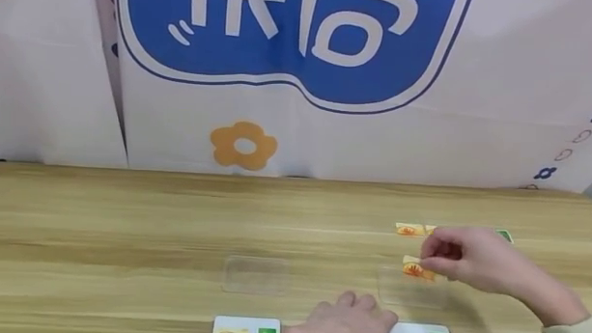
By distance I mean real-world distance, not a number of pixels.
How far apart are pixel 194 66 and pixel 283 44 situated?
120mm

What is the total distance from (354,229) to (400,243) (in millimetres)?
69

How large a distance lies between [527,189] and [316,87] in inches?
17.34

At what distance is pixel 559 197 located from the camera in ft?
2.608

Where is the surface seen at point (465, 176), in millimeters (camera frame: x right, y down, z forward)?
(277, 19, 779)

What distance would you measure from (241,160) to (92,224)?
0.246 meters

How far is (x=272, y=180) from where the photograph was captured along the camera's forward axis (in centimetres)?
73.1

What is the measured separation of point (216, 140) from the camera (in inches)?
27.43

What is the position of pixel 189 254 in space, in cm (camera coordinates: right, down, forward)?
(-14.1, 12.9, 59.8)

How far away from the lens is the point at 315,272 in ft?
1.970

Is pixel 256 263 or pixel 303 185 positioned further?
pixel 303 185

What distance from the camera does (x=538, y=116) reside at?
68.2 cm

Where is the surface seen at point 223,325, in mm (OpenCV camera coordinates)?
(-84, 203, 517)

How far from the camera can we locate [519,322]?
572mm

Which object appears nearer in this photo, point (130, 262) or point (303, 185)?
point (130, 262)

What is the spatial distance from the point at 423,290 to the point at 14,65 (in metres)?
0.642

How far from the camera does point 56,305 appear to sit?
0.521 m

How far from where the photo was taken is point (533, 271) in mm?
439

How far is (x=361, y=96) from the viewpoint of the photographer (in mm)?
635

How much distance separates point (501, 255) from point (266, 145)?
383 mm
